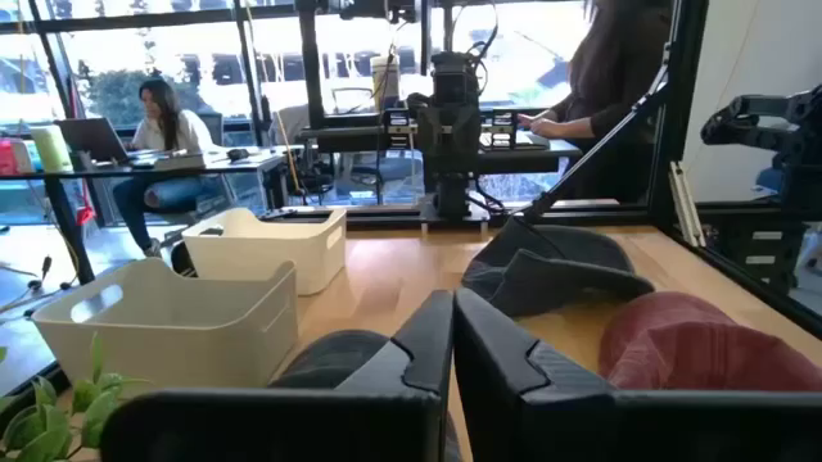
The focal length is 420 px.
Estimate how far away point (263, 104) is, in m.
3.352
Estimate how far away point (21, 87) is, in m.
3.328
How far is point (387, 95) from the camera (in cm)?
154.4
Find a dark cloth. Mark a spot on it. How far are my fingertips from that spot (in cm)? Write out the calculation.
Where the fingertips would meet: at (453, 308), depth ≈ 11.0 cm
Dark cloth: at (541, 268), depth ≈ 46.0 cm
Forward = object depth - fingertip depth = 46.0 - 11.0 = 35.0 cm
Right of the fingertips ≈ 12.9 cm
Down from the fingertips ≈ 1.8 cm
Total distance = √(forward² + right² + down²) = √(35.0² + 12.9² + 1.8²) = 37.3 cm
